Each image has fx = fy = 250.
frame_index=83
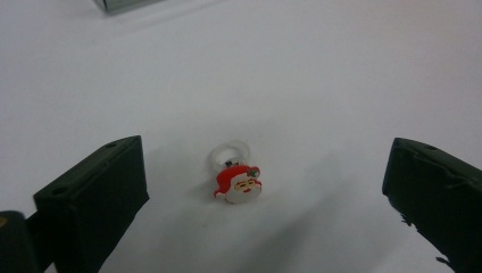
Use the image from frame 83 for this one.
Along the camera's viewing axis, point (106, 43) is 17 cm out.
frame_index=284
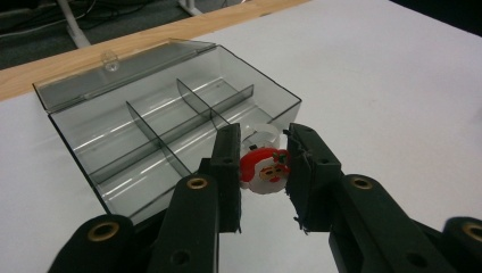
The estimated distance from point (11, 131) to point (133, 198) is 15 cm.
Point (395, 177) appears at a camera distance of 24 cm.
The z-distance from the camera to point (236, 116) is 27 cm.
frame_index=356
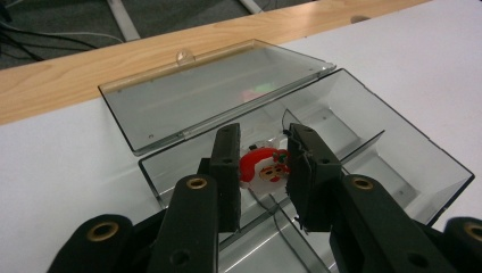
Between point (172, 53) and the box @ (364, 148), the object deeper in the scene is point (172, 53).
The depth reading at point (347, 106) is 23 cm.
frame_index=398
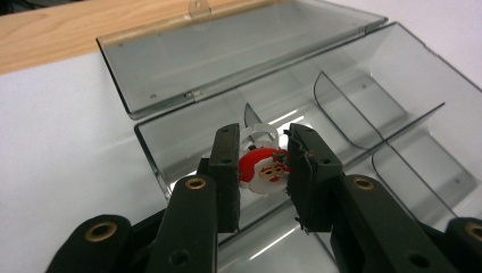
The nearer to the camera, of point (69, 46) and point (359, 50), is point (359, 50).
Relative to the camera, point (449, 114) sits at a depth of 19 cm.
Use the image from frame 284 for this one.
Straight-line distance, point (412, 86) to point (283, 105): 22 cm.
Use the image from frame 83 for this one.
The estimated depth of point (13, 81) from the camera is 15 cm.
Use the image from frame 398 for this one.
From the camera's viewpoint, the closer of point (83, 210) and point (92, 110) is point (83, 210).
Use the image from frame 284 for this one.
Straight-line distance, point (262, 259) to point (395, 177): 16 cm.
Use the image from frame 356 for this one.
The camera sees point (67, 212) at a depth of 16 cm.
